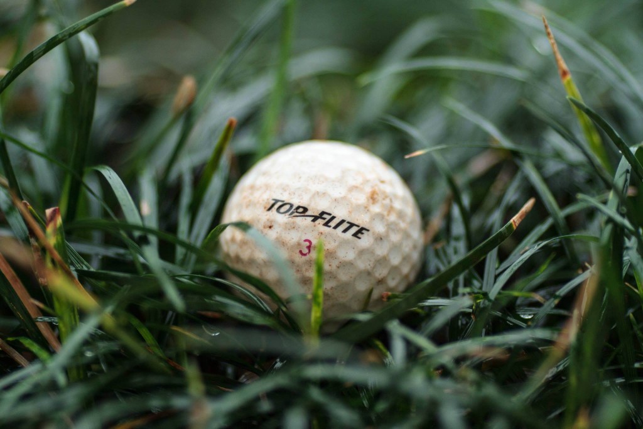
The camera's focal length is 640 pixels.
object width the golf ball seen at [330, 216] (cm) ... 4.3
